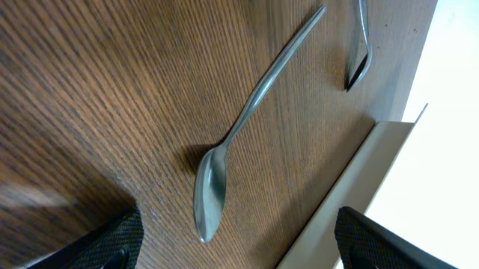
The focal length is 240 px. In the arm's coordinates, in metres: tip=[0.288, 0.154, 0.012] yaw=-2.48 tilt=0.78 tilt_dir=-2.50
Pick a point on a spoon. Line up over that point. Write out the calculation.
Spoon: pixel (210, 185)
Where the gripper would land: (211, 200)
Gap right in the picture ≈ 0.002 m
Gap up in the picture ≈ 0.005 m
Picture right, in the arm's axes = (cos(yaw), sin(yaw)) = (cos(-2.48), sin(-2.48)) = (-0.789, -0.614)
Picture up, in the arm's axes = (-sin(yaw), cos(yaw)) = (0.614, -0.789)
Move = gap right · picture right + gap up · picture up = 0.002 · (-0.789, -0.614) + 0.005 · (0.614, -0.789) = (0.001, -0.005) m
Target = tip + move = (0.288, 0.154) + (0.001, -0.005) = (0.289, 0.149) m
Length of the move = √(0.001² + (-0.005)²) = 0.005 m
Lined up to begin with (within 0.02 m)? 0.005 < 0.02, so yes
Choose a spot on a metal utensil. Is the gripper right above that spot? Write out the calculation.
Metal utensil: pixel (360, 73)
Where the gripper would land: (211, 200)
Gap right in the picture ≈ 0.155 m
Gap up in the picture ≈ 0.031 m
Picture right, in the arm's axes = (cos(yaw), sin(yaw)) = (cos(-2.48), sin(-2.48)) = (-0.789, -0.614)
Picture up, in the arm's axes = (-sin(yaw), cos(yaw)) = (0.614, -0.789)
Move = gap right · picture right + gap up · picture up = 0.155 · (-0.789, -0.614) + 0.031 · (0.614, -0.789) = (-0.103, -0.120) m
Target = tip + move = (0.288, 0.154) + (-0.103, -0.120) = (0.185, 0.034) m
Length of the move = √((-0.103)² + (-0.120)²) = 0.158 m
Lined up (within 0.02 m)? 0.158 ≥ 0.02, so no
